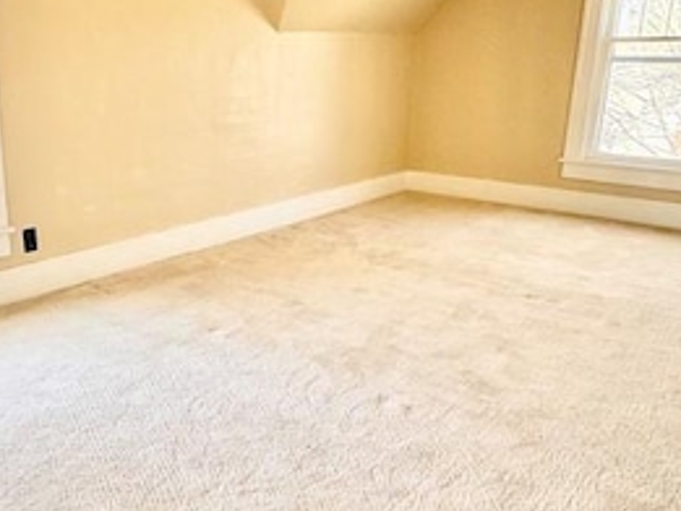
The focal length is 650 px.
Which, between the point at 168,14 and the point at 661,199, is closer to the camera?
the point at 168,14

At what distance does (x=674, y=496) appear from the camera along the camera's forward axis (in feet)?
6.89

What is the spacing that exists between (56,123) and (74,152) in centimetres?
19

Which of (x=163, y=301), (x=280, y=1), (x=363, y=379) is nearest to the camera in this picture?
(x=363, y=379)

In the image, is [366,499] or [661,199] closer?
[366,499]

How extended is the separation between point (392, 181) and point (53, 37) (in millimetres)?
3573

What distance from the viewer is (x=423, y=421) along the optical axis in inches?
92.4

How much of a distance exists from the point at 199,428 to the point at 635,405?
5.02 feet

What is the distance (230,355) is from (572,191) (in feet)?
12.0

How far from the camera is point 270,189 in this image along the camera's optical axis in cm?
462

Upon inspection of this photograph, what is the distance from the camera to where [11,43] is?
8.95 ft

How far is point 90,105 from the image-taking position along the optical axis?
3.17 m

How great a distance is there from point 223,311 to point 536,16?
11.8 ft

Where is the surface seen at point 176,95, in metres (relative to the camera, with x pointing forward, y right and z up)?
(3.67, -0.98, 0.94)

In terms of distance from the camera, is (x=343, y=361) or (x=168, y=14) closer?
(x=343, y=361)

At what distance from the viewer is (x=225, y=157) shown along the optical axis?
4159 millimetres

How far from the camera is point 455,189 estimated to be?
5969 millimetres

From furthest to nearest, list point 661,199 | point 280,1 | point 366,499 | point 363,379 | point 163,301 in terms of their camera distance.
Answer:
point 661,199, point 280,1, point 163,301, point 363,379, point 366,499

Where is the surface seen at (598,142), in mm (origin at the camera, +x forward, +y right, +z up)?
(5359, 1781, 840)

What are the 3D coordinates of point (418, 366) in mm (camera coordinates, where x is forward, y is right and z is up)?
(2760, 267, -441)

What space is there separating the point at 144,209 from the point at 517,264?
7.24ft

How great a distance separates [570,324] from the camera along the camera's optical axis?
3310mm

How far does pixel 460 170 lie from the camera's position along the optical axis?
5.92 m
